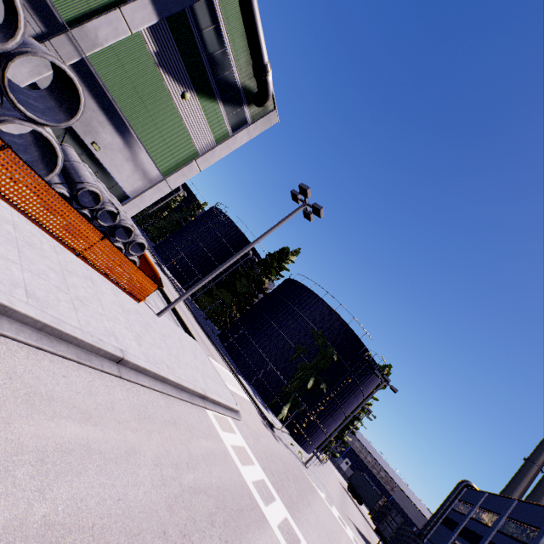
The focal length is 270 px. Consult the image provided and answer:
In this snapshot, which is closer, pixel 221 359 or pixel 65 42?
pixel 65 42

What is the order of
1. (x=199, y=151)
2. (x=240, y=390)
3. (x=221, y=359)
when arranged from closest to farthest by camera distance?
(x=199, y=151), (x=240, y=390), (x=221, y=359)

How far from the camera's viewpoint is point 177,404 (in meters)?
8.50

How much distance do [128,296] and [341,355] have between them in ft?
79.3

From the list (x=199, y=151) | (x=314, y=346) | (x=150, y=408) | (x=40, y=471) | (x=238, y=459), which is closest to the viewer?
(x=40, y=471)

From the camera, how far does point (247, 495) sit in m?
8.31

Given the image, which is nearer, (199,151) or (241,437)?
(241,437)

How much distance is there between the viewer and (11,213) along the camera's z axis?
22.8 ft

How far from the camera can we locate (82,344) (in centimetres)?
580

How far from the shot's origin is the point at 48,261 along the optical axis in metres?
6.89

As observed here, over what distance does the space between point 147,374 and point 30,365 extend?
12.1 ft

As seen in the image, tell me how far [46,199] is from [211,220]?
3654 centimetres

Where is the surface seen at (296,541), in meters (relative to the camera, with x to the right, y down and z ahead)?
(0.82, 9.09, 9.16)

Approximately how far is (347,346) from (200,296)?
18.2 meters

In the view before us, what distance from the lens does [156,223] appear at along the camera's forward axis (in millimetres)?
49438

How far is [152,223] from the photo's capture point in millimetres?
48938

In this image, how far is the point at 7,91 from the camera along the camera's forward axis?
7867 mm

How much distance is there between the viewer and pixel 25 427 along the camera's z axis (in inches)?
141

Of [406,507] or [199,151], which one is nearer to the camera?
[199,151]

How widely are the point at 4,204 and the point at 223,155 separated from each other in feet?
49.9

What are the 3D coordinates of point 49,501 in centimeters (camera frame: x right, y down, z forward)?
(-261, 270, 319)

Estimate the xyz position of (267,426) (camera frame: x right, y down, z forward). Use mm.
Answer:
(-353, 11654, 20547)

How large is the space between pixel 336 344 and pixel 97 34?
2963 cm
